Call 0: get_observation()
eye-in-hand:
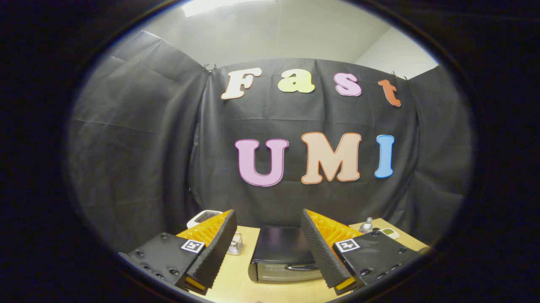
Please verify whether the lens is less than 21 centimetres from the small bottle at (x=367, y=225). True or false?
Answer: False
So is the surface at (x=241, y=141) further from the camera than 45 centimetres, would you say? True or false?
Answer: True
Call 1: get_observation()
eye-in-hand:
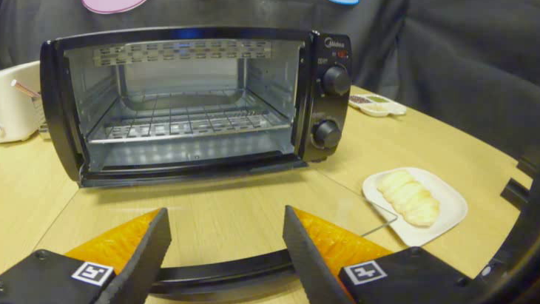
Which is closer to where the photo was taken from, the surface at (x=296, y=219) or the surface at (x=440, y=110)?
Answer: surface at (x=296, y=219)
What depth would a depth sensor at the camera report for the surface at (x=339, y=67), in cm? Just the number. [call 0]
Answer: 74.5
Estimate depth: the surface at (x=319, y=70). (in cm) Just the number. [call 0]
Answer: 76.9
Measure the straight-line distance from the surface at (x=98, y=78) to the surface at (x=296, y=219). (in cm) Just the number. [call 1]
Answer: 30.9
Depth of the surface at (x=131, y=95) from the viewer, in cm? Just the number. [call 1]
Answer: 37.1
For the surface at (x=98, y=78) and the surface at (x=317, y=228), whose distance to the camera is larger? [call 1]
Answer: surface at (x=98, y=78)
